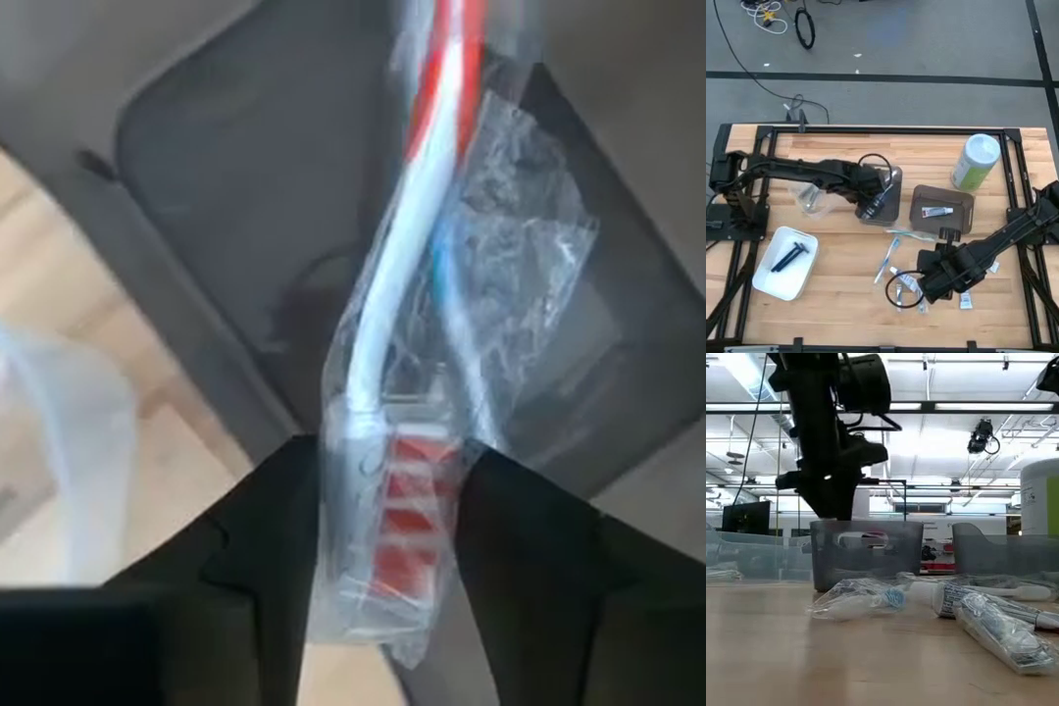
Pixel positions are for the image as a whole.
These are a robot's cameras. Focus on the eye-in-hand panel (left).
**which is deeper pixel (377, 192) or pixel (569, 538)**
Pixel (377, 192).

**How far does pixel (13, 379) lie from the point of view of this shot? In centimeters, please.**
17.7 centimetres.

**I want to know how far pixel (238, 455) is from the camera. In centimeters, please.**
18.3 centimetres.

**How far apart are pixel (569, 538) and pixel (590, 224) in real space, point to point? In centimeters, please.**
14.0 centimetres.

**Distance between pixel (692, 444) and pixel (238, 455) please
In centimeters, please.**
13.6 centimetres.

**depth from camera for pixel (692, 444)
In centimeters, please.**
19.4 centimetres.

